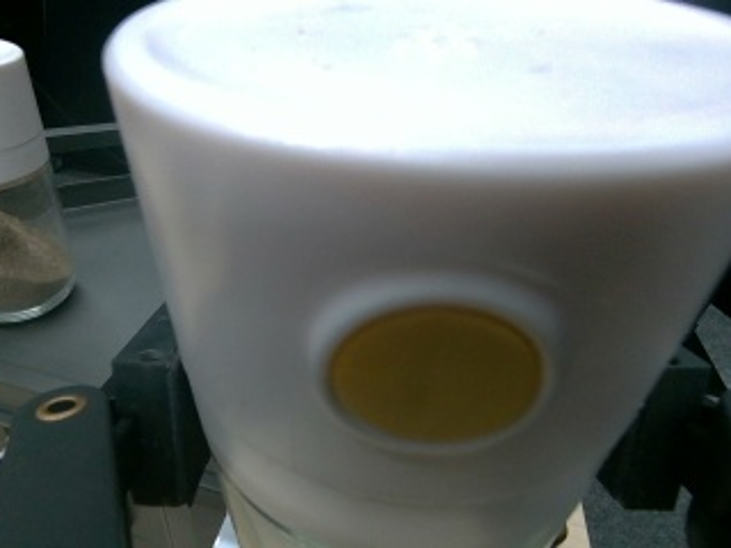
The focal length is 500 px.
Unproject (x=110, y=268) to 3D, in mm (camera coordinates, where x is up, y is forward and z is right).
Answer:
(3, 298, -158)

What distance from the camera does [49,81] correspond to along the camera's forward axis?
1534 mm

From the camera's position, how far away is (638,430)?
74mm

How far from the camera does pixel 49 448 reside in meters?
0.06

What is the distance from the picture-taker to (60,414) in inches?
2.45

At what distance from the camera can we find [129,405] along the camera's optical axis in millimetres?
71

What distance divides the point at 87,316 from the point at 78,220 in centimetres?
11.2

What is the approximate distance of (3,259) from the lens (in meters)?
0.22

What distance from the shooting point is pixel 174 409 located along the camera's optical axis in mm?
71

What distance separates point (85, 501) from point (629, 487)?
0.244 feet

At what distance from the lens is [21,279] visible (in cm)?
23.2

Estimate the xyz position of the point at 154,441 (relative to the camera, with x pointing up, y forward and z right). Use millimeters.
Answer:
(-25, 72, -31)

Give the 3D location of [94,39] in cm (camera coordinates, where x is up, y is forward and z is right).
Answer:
(71.9, 147.1, -83.1)

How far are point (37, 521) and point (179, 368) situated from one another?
2.7cm

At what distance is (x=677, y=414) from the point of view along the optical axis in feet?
0.24
